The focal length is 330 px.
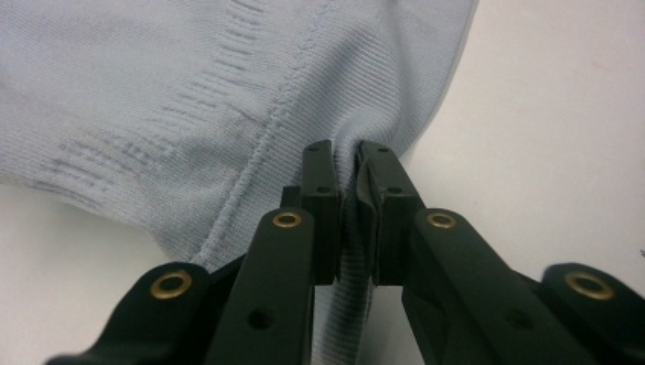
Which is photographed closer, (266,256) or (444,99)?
(266,256)

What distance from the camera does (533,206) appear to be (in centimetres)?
10.8

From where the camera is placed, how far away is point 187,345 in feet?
0.173

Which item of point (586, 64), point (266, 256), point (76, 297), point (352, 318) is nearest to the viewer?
point (266, 256)

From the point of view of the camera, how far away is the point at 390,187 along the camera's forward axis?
0.083 meters

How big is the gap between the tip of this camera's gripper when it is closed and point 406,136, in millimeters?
27

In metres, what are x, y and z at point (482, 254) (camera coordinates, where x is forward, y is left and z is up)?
(0.064, -0.031, -0.014)

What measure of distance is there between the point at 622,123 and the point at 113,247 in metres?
0.186

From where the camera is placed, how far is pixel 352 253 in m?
0.093

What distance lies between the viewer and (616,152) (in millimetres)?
113

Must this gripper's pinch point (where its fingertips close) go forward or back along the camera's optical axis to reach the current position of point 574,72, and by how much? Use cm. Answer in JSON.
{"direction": "forward", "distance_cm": 2.1}

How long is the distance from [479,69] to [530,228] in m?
0.068

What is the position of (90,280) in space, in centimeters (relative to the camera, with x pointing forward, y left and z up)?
(11.0, 7.8, -3.3)

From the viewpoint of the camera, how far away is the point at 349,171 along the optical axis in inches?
4.04

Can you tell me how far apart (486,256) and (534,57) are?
0.111 metres

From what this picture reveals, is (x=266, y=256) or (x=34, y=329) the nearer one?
(x=266, y=256)

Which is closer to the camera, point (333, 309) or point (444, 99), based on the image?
point (333, 309)

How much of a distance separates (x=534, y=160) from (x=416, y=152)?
42 mm

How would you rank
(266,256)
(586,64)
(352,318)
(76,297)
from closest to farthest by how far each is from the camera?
1. (266,256)
2. (352,318)
3. (76,297)
4. (586,64)

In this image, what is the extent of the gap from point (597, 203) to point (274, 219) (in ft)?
0.342

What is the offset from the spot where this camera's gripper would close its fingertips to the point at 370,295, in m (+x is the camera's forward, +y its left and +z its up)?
(-0.019, -0.008, -0.035)

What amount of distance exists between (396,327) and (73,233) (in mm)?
116

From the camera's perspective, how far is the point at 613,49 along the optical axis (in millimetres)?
132

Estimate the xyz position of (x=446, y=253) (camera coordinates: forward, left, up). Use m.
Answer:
(0.065, -0.024, -0.014)

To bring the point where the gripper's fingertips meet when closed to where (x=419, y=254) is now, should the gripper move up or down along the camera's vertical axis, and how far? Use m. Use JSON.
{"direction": "down", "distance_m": 0.020}

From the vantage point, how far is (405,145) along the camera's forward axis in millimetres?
111

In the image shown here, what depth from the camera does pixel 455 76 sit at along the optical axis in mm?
127
